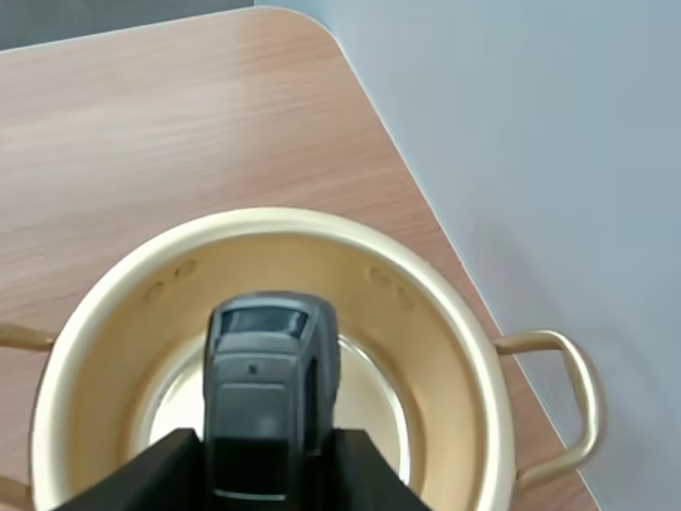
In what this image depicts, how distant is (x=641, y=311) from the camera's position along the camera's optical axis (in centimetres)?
20.5

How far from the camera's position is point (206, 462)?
0.344 ft

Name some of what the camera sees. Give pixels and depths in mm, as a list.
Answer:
- dark grey toy car (268, 456): 101 mm

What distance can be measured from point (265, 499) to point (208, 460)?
13 millimetres

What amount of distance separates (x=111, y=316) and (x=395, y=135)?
0.671ft

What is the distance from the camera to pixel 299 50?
1.235 feet

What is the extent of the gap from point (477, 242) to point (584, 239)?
7.7 cm

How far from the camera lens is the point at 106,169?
314mm

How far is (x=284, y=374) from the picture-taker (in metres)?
0.10

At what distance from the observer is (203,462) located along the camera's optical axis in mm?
106

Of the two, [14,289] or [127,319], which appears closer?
[127,319]

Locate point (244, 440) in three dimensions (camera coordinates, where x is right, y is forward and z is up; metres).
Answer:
(-0.017, 0.102, -0.033)

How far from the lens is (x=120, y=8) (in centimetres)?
135.5

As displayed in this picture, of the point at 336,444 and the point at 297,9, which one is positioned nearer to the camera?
the point at 336,444

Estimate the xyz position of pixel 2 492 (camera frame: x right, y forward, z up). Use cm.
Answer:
(-10.4, 17.1, -7.3)

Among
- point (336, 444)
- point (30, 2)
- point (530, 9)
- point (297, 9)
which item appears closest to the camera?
point (336, 444)

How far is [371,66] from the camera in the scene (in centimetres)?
34.9

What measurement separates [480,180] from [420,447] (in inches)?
4.99
